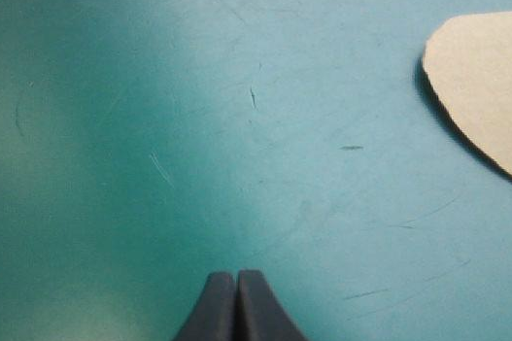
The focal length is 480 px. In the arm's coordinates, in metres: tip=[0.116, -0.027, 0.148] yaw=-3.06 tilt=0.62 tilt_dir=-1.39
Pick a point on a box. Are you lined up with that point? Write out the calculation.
Box: at (499, 87)
Going straight down, the gripper lands at: (250, 305)
Gap right in the picture ≈ 0.106 m
Gap up in the picture ≈ 0.086 m
Picture right, in the arm's axes = (cos(yaw), sin(yaw)) = (cos(-3.06), sin(-3.06)) = (-0.997, -0.082)
Picture up, in the arm's axes = (-sin(yaw), cos(yaw)) = (0.082, -0.997)
Move = gap right × picture right + gap up × picture up = 0.106 × (-0.997, -0.082) + 0.086 × (0.082, -0.997) = (-0.099, -0.094) m
Target = tip + move = (0.116, -0.027) + (-0.099, -0.094) = (0.017, -0.121) m
Length of the move = √((-0.099)² + (-0.094)²) = 0.137 m
Lined up (within 0.02 m)? 0.137 ≥ 0.02, so no
